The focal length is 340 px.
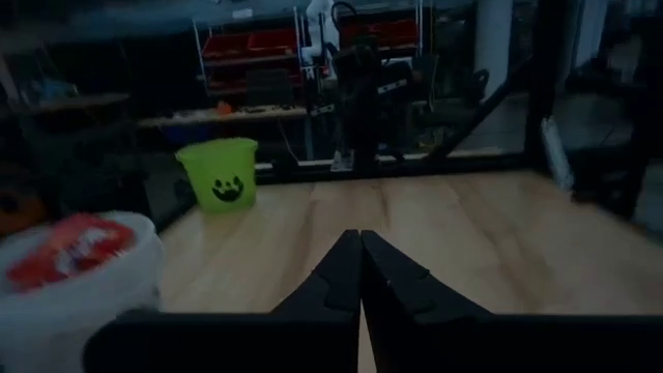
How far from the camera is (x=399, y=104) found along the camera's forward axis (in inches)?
22.00

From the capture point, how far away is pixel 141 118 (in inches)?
129.03

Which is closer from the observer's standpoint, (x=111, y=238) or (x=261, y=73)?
(x=111, y=238)

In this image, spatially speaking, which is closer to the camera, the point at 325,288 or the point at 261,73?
the point at 325,288

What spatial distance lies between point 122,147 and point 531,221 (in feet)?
12.251

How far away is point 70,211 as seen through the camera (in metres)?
2.099

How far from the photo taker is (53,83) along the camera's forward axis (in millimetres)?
3326

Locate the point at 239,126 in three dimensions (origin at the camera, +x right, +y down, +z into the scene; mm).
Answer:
(-873, -583, 3104)

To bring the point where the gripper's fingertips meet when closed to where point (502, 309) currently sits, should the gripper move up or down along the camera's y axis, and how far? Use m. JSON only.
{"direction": "down", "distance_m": 0.101}

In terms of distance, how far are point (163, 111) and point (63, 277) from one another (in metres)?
3.465

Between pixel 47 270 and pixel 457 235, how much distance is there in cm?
47.0

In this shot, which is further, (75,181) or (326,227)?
(75,181)

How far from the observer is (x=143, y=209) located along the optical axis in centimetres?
240.6

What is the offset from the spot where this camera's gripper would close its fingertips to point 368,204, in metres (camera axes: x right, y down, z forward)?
(0.052, 0.008, 0.503)

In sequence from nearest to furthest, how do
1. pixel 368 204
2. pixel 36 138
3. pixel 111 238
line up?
pixel 111 238 < pixel 368 204 < pixel 36 138

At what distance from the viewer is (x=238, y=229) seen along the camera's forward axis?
1.850 feet

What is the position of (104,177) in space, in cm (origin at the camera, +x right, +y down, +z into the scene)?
(-152.7, -8.1, 220.8)

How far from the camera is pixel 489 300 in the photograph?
13.70 inches

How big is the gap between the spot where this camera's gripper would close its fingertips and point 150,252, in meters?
0.257

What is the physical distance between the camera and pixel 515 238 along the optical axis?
46.0 cm

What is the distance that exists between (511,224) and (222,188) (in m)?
0.492

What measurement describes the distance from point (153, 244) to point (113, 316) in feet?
0.217

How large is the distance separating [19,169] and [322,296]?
3451 millimetres

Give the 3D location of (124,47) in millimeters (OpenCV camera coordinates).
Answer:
(-2174, -1484, 3450)

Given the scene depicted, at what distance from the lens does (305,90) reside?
3.031 metres

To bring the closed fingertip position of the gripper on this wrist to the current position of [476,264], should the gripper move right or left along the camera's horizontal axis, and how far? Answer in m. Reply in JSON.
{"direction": "right", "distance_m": 0.164}

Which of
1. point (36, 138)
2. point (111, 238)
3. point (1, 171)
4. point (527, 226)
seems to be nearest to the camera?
point (111, 238)
